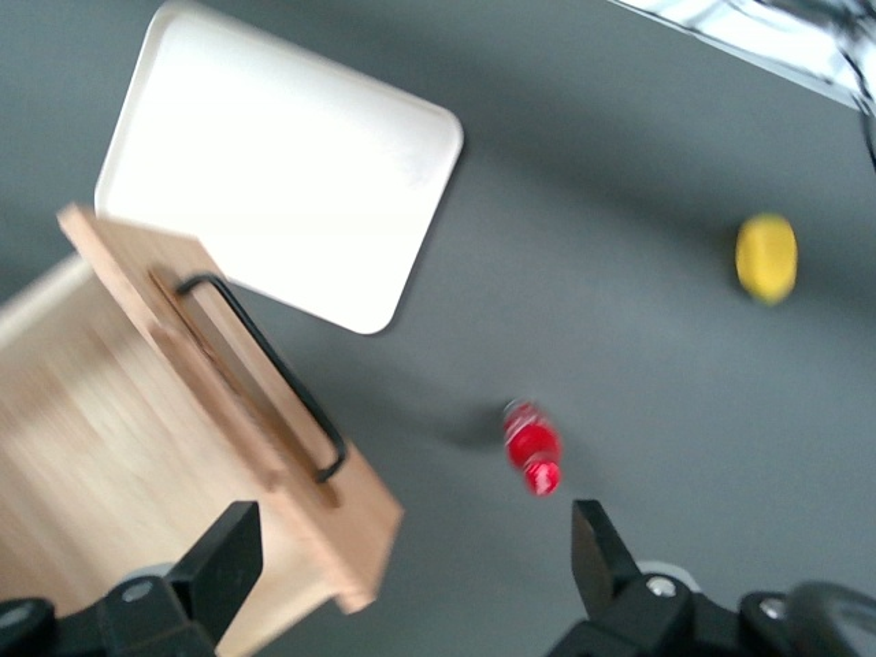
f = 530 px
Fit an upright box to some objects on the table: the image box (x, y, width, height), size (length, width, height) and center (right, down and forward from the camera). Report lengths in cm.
red bottle: [504, 400, 57, 97], [4.5, 4.2, 18.8], [9.2, 10.5, 52.8] cm
yellow object: [736, 214, 62, 91], [9.5, 5.5, 4.5], [34.8, -7.6, 56.3] cm

